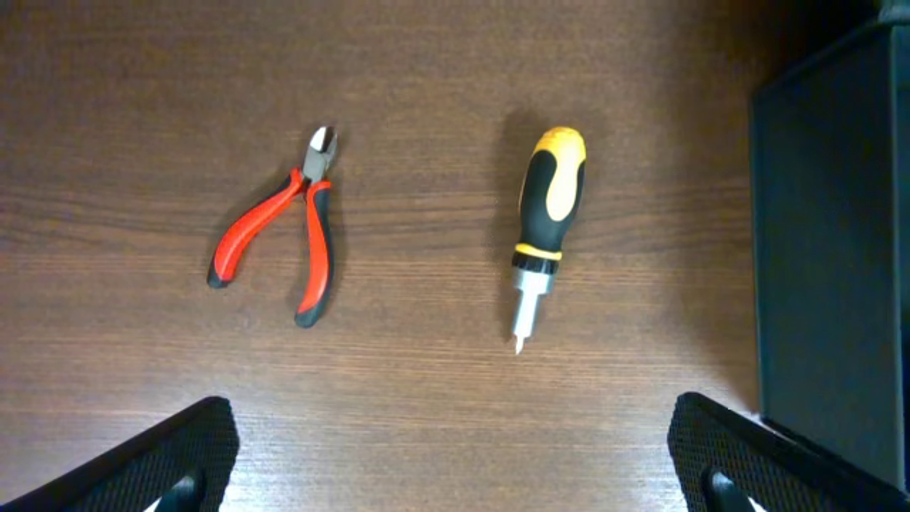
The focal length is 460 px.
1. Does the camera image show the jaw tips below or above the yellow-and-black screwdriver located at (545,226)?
below
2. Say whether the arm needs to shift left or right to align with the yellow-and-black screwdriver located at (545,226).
right
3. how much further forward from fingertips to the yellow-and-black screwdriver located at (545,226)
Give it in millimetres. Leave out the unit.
143
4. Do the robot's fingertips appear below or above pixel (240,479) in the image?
above
